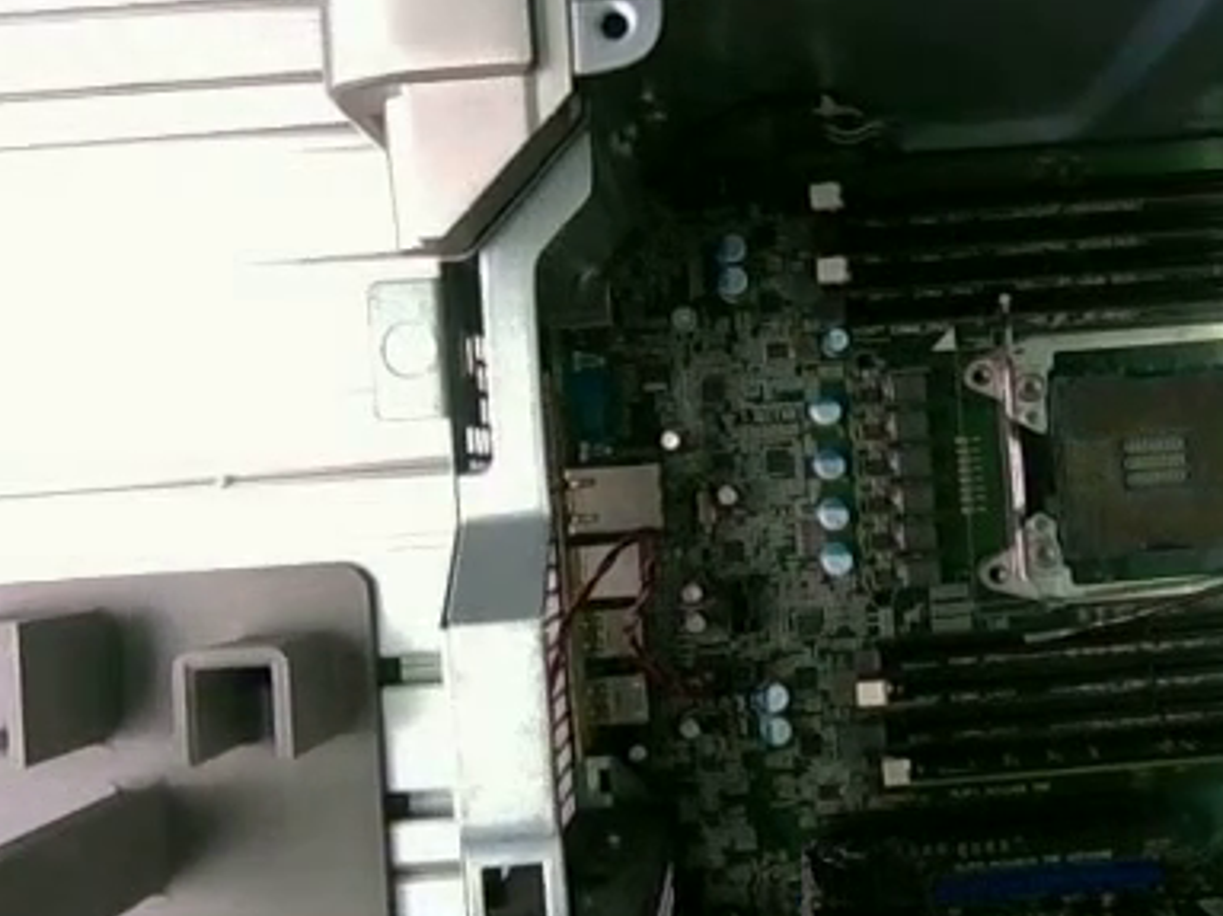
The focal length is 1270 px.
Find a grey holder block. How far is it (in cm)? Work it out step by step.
Location: (46, 668)
Endpoints: (4, 620), (18, 763)
Size in pixels = sqrt((18 - 4)^2 + (763 - 620)^2) = 144 px
Physical size ≈ 3.7 cm
Distance = focal length * physical size / size in pixels = 1270 * 3.7 / 144 = 32.6 cm
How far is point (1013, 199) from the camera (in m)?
0.355
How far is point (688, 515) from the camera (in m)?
0.352
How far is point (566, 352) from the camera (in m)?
0.343
